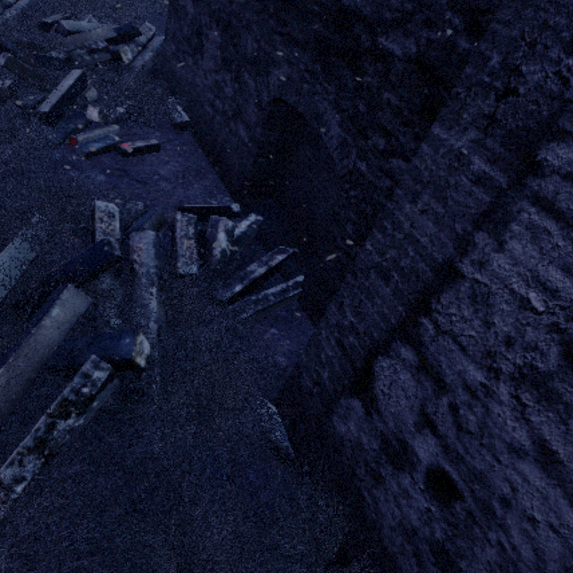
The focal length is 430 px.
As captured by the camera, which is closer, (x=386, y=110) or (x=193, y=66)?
(x=386, y=110)

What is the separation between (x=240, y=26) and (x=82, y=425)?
4152 millimetres

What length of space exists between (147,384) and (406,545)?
1.68 metres

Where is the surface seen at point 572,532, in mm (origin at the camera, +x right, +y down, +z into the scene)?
(919, 790, 1433)

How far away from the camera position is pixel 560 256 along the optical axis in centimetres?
138

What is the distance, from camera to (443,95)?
2551 mm

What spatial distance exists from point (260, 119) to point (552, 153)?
3446mm

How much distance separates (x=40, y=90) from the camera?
4867 millimetres

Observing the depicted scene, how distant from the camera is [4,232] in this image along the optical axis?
9.84 feet

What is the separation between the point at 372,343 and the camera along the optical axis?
2158 mm

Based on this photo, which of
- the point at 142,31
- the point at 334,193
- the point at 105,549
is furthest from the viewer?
the point at 142,31

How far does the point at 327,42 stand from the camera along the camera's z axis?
132 inches

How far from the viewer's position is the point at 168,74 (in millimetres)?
6502

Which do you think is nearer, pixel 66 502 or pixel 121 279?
pixel 66 502

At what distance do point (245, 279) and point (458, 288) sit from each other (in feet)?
8.16

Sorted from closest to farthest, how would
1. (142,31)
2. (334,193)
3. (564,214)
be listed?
(564,214), (334,193), (142,31)

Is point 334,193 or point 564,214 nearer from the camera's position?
point 564,214

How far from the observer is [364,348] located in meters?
2.21

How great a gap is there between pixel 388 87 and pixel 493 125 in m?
1.58

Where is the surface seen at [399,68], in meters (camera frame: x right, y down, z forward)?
(0.74, -1.43, 2.79)

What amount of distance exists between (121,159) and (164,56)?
2.66 metres

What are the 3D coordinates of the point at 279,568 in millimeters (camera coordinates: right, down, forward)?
(-42, 1447, 2248)

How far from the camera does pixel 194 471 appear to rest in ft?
8.15
